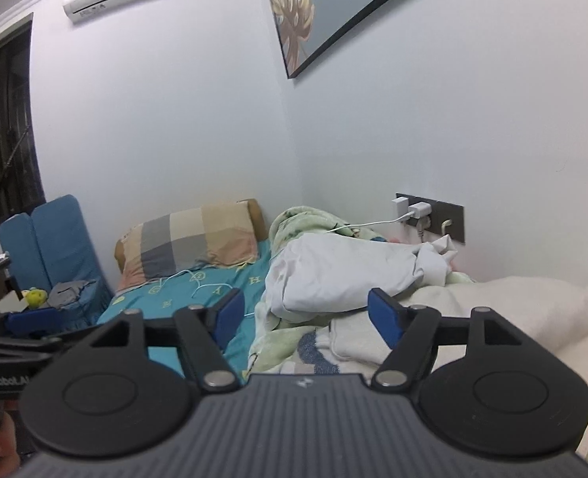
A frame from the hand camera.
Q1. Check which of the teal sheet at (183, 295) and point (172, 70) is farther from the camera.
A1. point (172, 70)

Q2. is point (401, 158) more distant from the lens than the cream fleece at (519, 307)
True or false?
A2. true

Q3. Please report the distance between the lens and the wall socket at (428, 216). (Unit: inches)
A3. 26.6

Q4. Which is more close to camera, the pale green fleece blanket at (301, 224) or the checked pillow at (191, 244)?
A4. pale green fleece blanket

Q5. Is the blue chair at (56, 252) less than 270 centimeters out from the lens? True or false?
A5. true

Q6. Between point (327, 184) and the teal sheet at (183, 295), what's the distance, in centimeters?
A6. 77.0

